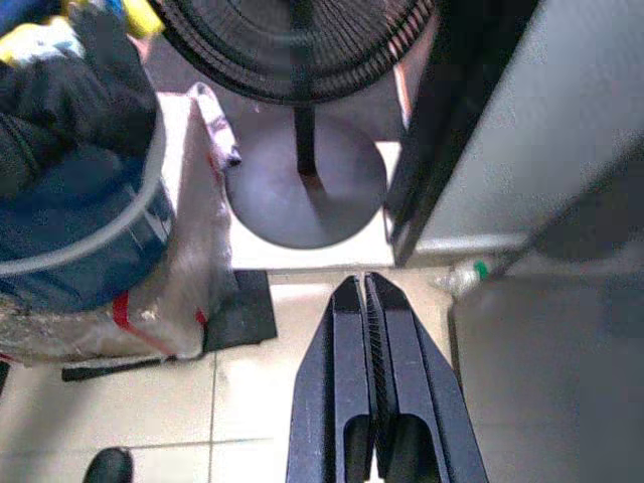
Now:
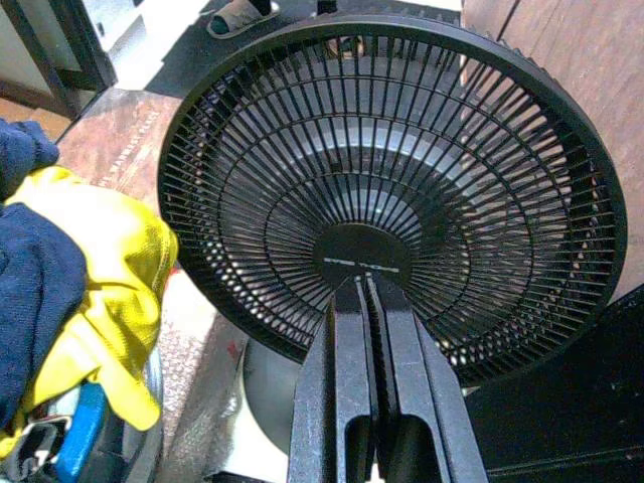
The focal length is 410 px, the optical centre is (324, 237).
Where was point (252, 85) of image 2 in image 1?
out of view
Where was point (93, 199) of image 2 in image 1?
out of view
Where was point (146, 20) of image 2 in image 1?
out of view
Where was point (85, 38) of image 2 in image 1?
out of view
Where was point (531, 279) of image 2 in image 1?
out of view
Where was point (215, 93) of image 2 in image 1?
out of view
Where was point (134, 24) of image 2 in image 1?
out of view
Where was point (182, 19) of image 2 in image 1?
out of view
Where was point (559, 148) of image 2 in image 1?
out of view
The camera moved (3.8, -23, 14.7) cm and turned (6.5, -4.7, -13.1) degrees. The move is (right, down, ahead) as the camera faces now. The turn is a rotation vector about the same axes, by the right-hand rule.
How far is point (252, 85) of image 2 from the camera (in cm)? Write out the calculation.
Match in image 1: out of view, so can't triangulate
Depth by eye ≈ 23.1 cm
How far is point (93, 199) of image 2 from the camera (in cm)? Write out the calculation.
Match in image 1: out of view, so can't triangulate
Depth by eye ≈ 24.7 cm
